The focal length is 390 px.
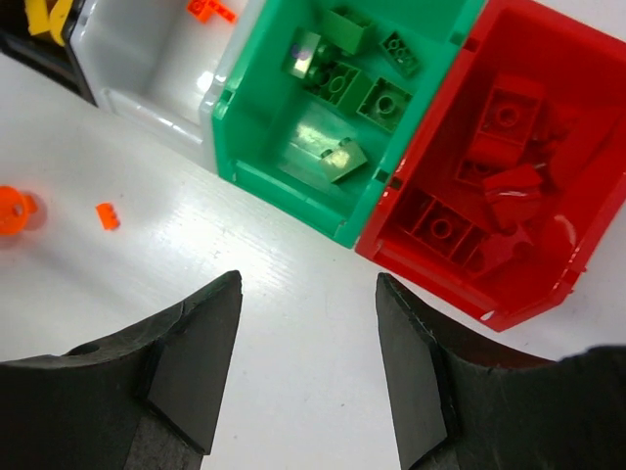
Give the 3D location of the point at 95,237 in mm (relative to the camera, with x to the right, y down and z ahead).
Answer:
(-215, 4, 364)

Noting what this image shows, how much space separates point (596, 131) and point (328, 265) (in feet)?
0.692

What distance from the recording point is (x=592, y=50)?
0.209 m

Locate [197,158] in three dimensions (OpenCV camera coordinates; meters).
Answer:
(-0.096, -0.059, 0.299)

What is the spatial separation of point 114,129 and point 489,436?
38.8 centimetres

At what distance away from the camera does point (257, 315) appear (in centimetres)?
33.8

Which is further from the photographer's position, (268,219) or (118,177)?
(118,177)

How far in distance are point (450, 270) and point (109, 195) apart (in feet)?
1.015

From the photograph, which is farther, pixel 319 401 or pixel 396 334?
pixel 319 401

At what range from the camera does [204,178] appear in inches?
13.36

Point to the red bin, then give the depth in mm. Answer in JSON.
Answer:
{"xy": [421, 265], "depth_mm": 264}

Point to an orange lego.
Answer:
[210, 11]

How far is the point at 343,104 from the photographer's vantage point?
27.6cm

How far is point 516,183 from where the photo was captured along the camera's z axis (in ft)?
0.819

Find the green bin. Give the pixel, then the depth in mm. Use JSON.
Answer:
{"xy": [294, 201], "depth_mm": 281}

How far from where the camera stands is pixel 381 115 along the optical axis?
285mm

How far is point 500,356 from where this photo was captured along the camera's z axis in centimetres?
7.0

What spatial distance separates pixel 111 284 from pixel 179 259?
0.076 meters

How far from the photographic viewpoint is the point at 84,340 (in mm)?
375

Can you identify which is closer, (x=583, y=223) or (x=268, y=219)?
(x=583, y=223)
